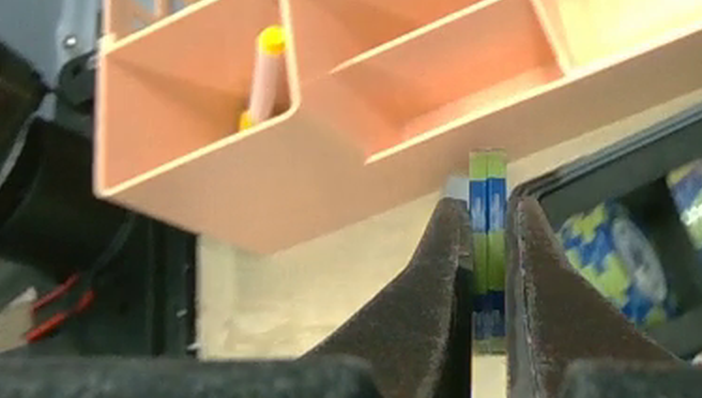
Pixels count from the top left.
### How far do you reckon the surface at (273, 147) is from the surface at (381, 269)?
3.1 inches

### i need the depth for the surface at (128, 100)
12.9 inches

### Range to the surface at (273, 147)?
11.2 inches

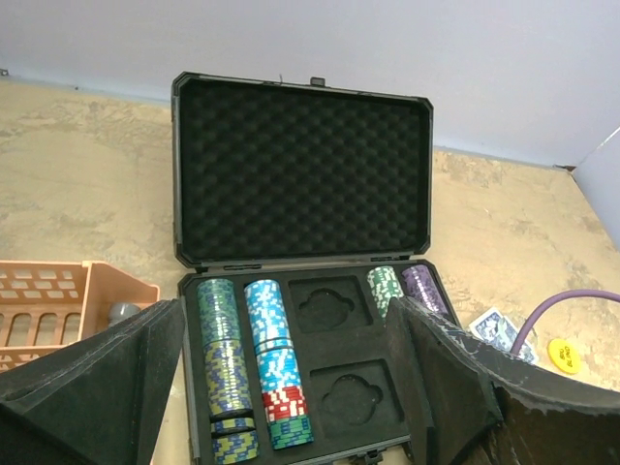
### How far do you reckon the surface at (569, 248) is from the surface at (338, 109)?
21.0 inches

### i need the depth for the surface at (207, 304)
16.6 inches

### Range to the surface at (466, 201)?
29.5 inches

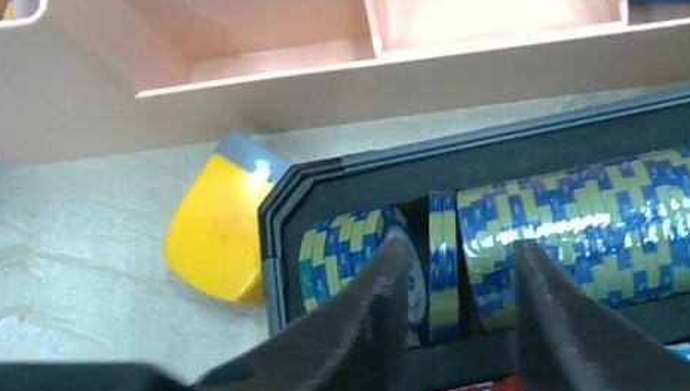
### How far do you reckon the surface at (540, 139) is from the surface at (201, 94)?
4.5 inches

### i need the depth for the surface at (551, 378)
3.2 inches

### Range to the surface at (201, 94)?
8.9 inches

